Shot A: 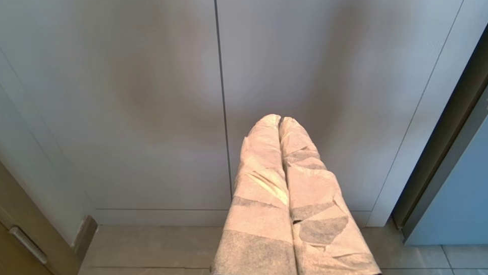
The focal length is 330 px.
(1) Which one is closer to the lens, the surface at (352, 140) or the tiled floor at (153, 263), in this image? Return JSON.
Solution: {"value": "surface at (352, 140)"}
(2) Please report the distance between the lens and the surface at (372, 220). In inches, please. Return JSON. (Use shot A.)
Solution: {"value_in": 44.6}
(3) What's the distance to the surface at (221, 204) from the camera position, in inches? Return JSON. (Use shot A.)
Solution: {"value_in": 41.7}
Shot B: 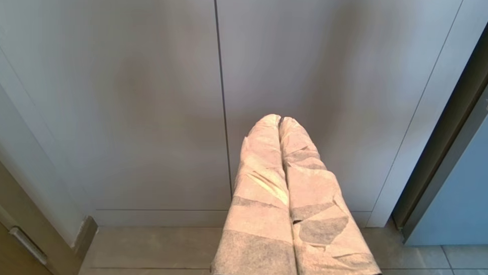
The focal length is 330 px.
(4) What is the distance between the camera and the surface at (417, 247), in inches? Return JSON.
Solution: {"value_in": 43.5}
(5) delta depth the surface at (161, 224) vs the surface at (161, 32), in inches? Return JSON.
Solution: {"value_in": 19.0}
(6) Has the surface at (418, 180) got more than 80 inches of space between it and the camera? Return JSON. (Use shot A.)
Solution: {"value": false}
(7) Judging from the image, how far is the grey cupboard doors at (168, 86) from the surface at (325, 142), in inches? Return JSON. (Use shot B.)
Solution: {"value_in": 16.5}
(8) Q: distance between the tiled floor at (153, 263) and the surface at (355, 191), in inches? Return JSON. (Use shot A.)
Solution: {"value_in": 26.5}
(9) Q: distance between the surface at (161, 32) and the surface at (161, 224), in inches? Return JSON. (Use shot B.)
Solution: {"value_in": 27.8}
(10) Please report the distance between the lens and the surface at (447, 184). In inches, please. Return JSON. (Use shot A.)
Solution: {"value_in": 34.1}
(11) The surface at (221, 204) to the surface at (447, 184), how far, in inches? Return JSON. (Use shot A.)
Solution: {"value_in": 25.3}
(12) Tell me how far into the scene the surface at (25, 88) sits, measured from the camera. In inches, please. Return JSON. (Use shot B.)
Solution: {"value_in": 28.8}
